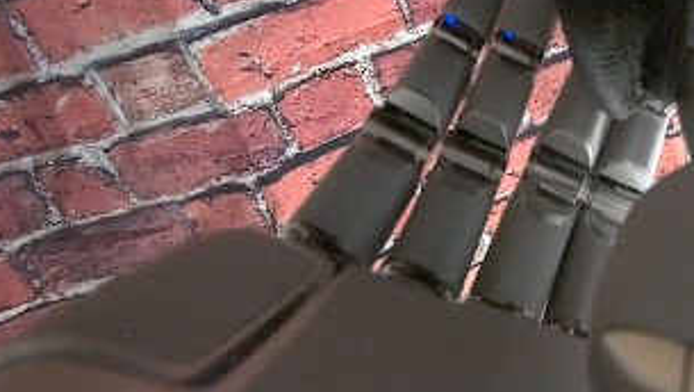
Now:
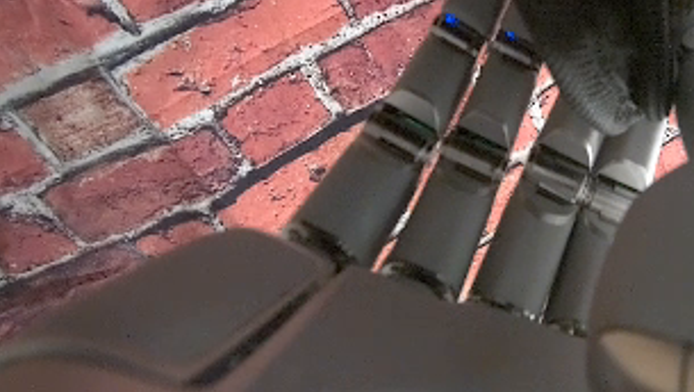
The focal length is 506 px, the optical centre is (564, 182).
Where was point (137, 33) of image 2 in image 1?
[216, 13]
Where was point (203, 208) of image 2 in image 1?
[250, 182]
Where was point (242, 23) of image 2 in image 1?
[309, 16]
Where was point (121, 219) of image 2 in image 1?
[174, 183]
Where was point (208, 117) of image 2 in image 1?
[266, 98]
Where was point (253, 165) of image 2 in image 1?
[301, 148]
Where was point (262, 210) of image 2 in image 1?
[302, 192]
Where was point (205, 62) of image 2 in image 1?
[272, 48]
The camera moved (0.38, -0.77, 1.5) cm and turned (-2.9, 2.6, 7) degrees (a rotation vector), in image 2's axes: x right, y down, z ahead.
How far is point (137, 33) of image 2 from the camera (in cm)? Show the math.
Same point in image 1: (216, 13)
Lens distortion: small, but non-square pixels can throw off triangulation
Depth by eye ≈ 41.0 cm
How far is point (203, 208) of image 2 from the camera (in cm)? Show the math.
Same point in image 1: (250, 182)
Lens distortion: small
With the camera's turn undone = (250, 182) rotated by (2.9, -2.6, -7) degrees = (218, 197)
Shift in x = 218 - 203 = 15 px
Pixels from centre = 218 - 564 = -346 px
Depth = (focal length · move right - pixels from centre · move ahead) / shift = (506 · 0.38 - (-346) · 1.5) / 15 = (192.28 - (-519)) / 15 = 711.28 / 15 = 47.4 cm
